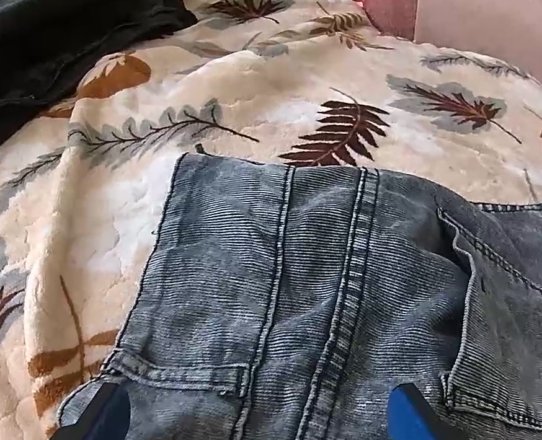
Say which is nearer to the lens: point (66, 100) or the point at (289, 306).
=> point at (289, 306)
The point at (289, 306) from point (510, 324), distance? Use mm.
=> 113
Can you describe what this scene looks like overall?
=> A faded grey denim-like garment is spread out on a cream fabric printed with brown, grey and dark red leaves. Something black lies at the upper left, and a pinkish surface shows at the upper right. The dark tips of a gripper, one of them partly blue, poke in along the bottom edge.
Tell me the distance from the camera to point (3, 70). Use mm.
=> 294
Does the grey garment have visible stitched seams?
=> Yes, stitched seams run along the grey garment.
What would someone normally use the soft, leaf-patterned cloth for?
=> Keeping warm or covering a bed
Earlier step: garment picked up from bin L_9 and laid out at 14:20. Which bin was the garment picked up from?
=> Bin L_9
